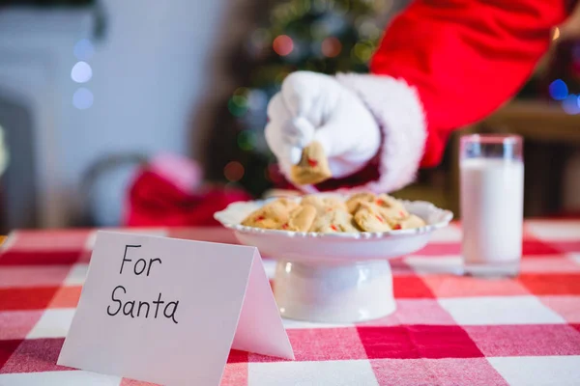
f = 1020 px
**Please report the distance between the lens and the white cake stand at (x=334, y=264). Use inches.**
About 35.3 in from the camera.

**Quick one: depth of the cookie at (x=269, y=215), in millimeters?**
912 mm.

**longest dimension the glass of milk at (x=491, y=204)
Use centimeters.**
I'd put the glass of milk at (x=491, y=204) at 14.6 cm.

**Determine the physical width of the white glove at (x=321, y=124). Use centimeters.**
Maybe 10.5 cm.

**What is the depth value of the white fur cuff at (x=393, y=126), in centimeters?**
Looks like 108.2 cm.

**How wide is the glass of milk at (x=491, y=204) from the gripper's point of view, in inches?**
Maybe 2.5 in.

